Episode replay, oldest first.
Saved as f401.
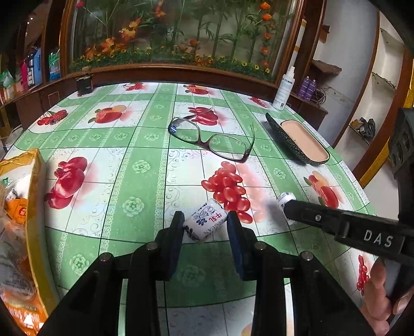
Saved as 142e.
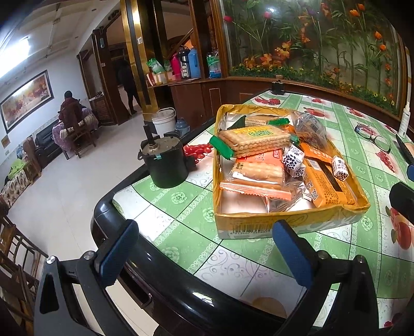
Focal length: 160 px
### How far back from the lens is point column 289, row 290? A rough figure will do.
4 in

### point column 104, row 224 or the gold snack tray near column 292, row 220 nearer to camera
the gold snack tray near column 292, row 220

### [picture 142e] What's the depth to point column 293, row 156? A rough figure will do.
6 in

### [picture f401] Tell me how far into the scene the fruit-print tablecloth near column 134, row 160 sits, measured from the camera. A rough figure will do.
8 in

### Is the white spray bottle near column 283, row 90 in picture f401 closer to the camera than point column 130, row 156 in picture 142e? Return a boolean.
true

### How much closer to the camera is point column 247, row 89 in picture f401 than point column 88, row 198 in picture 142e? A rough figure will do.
9 in

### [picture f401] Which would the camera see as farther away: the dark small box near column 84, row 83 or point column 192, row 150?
the dark small box near column 84, row 83

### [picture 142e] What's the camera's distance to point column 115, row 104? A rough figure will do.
116 in

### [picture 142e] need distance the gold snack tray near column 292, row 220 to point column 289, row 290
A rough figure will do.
3 in

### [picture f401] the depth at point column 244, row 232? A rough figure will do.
4 in

